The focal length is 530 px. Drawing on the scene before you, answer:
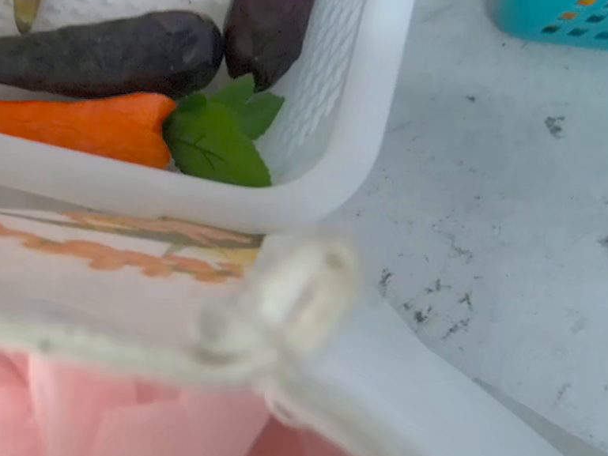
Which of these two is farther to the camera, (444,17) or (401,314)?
(444,17)

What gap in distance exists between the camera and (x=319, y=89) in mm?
230

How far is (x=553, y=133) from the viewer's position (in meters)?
0.308

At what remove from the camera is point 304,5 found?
10.57 inches

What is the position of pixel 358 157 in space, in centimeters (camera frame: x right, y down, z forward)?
(1.4, -2.0, 18.0)

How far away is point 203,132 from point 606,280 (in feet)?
0.609

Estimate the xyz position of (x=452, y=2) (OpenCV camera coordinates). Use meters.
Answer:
(0.071, -0.111, 0.322)

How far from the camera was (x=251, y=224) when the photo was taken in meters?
0.174

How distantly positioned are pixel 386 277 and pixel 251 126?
9.2cm

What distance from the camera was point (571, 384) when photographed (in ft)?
0.911

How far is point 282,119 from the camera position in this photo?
263mm

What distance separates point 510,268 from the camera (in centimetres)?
28.8

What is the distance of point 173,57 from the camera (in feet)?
0.822

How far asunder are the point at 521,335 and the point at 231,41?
18.0 centimetres

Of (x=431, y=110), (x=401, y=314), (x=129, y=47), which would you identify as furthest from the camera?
(x=431, y=110)

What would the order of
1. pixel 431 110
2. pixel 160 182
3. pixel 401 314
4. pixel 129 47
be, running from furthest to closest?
1. pixel 431 110
2. pixel 401 314
3. pixel 129 47
4. pixel 160 182

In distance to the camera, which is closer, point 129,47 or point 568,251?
point 129,47

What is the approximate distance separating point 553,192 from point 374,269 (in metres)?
0.087

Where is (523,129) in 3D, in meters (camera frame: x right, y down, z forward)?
(0.097, -0.045, 0.307)

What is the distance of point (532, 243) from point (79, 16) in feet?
0.842

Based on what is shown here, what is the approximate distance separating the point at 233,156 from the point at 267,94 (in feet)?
0.174

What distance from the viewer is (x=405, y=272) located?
28.2 centimetres
